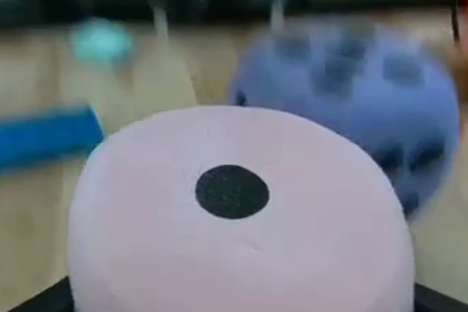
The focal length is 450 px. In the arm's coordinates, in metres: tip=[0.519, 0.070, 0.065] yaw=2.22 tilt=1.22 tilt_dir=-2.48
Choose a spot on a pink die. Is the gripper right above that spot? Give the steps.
Pink die: at (240, 250)
Where the gripper would land: (240, 292)
Gap right in the picture ~ -0.002 m
Gap up in the picture ~ -0.015 m, ignoring height (the point only appears above the landing spot because of the viewpoint)
Picture right, in the arm's axes = (cos(yaw), sin(yaw)) = (cos(2.22), sin(2.22)) = (-0.605, 0.797)
Picture up, in the arm's axes = (-sin(yaw), cos(yaw)) = (-0.797, -0.605)
Move = gap right * picture right + gap up * picture up = -0.002 * (-0.605, 0.797) + (-0.015) * (-0.797, -0.605) = (0.013, 0.007) m
New position = tip + move = (0.519, 0.070) + (0.013, 0.007) = (0.532, 0.077) m
Length of the move = sqrt(0.013**2 + 0.007**2) = 0.015 m
Lined up (within 0.02 m)? 0.015 < 0.02, so yes
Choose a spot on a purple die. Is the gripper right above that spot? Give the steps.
Purple die: at (341, 72)
Where the gripper would land: (240, 292)
Gap right in the picture ~ 0.044 m
Gap up in the picture ~ 0.089 m
Picture right, in the arm's axes = (cos(yaw), sin(yaw)) = (cos(2.22), sin(2.22)) = (-0.605, 0.797)
Picture up, in the arm's axes = (-sin(yaw), cos(yaw)) = (-0.797, -0.605)
Move = gap right * picture right + gap up * picture up = 0.044 * (-0.605, 0.797) + 0.089 * (-0.797, -0.605) = (-0.098, -0.019) m
New position = tip + move = (0.519, 0.070) + (-0.098, -0.019) = (0.421, 0.051) m
Length of the move = sqrt((-0.098)**2 + (-0.019)**2) = 0.100 m
Lined up (within 0.02 m)? 0.100 >= 0.02, so no
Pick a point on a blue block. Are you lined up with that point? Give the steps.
Blue block: at (2, 145)
Where the gripper would land: (240, 292)
Gap right in the picture ~ -0.124 m
Gap up in the picture ~ 0.149 m
Picture right, in the arm's axes = (cos(yaw), sin(yaw)) = (cos(2.22), sin(2.22)) = (-0.605, 0.797)
Picture up, in the arm's axes = (-sin(yaw), cos(yaw)) = (-0.797, -0.605)
Move = gap right * picture right + gap up * picture up = -0.124 * (-0.605, 0.797) + 0.149 * (-0.797, -0.605) = (-0.044, -0.189) m
New position = tip + move = (0.519, 0.070) + (-0.044, -0.189) = (0.475, -0.119) m
Length of the move = sqrt((-0.044)**2 + (-0.189)**2) = 0.194 m
Lined up (within 0.02 m)? 0.194 >= 0.02, so no
